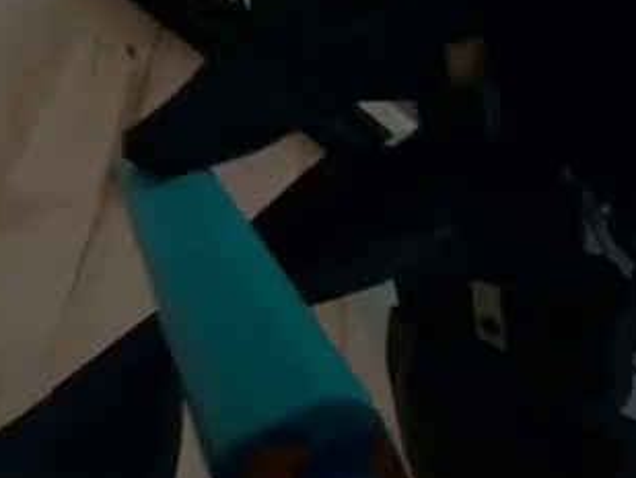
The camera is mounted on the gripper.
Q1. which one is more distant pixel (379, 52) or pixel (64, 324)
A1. pixel (64, 324)

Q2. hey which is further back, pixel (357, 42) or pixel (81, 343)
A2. pixel (81, 343)

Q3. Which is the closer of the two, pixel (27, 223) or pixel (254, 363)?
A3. pixel (254, 363)

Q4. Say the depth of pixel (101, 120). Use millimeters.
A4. 368 mm

